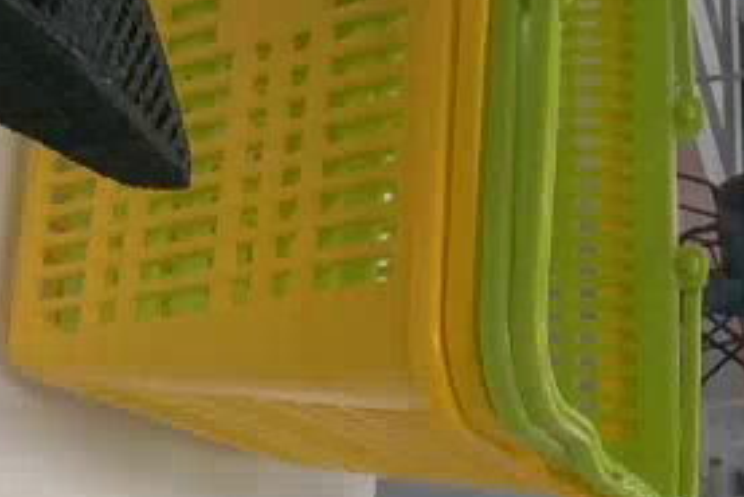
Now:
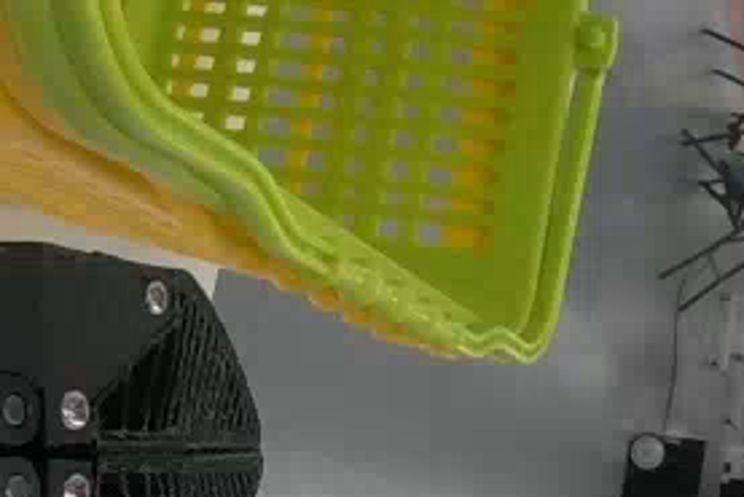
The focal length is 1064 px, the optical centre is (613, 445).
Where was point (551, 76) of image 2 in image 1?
[662, 298]
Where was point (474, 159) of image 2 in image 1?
[612, 367]
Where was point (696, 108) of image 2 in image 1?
hidden
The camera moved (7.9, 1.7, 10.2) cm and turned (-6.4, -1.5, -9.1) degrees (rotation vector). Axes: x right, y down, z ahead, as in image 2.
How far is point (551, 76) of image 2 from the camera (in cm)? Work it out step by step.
Match in image 1: (662, 298)
Lens distortion: small
Without the rotation = (662, 298) rotated by (6.4, 1.5, 9.1) degrees = (724, 187)
Shift in x = 724 - 551 = 173 px
Pixels from centre = 724 - 613 = 111 px
Depth = (focal length * move right - pixels from centre * move ahead) / shift = (1064 * 7.9 - 111 * 10.2) / 173 = (8405.6 - 1132.2) / 173 = 7273.4 / 173 = 42.0 cm
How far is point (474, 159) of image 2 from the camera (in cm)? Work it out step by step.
Match in image 1: (612, 367)
Lens distortion: small
Without the rotation = (612, 367) rotated by (6.4, 1.5, 9.1) degrees = (662, 250)
Shift in x = 662 - 474 = 188 px
Pixels from centre = 662 - 613 = 49 px
Depth = (focal length * move right - pixels from centre * move ahead) / shift = (1064 * 7.9 - 49 * 10.2) / 188 = (8405.6 - 499.8) / 188 = 7905.8 / 188 = 42.1 cm
